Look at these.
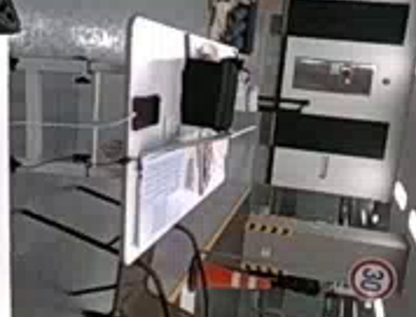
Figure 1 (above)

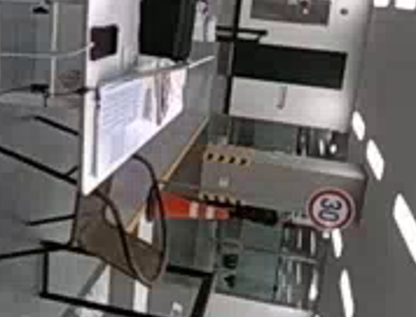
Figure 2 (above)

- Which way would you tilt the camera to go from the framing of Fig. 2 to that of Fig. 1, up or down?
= up
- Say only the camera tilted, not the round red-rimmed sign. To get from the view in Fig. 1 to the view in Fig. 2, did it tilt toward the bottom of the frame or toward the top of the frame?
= toward the bottom of the frame
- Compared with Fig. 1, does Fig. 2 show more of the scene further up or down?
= down
